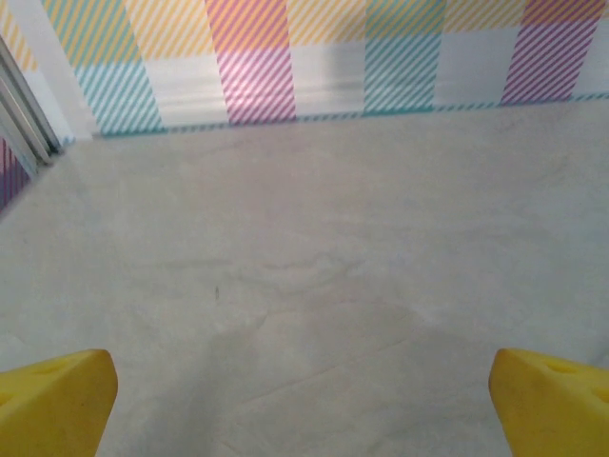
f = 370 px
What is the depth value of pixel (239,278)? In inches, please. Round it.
11 inches
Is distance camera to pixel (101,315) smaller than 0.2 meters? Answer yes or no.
No
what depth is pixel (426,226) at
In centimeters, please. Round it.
30 centimeters
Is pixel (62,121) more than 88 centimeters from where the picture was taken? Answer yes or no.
No
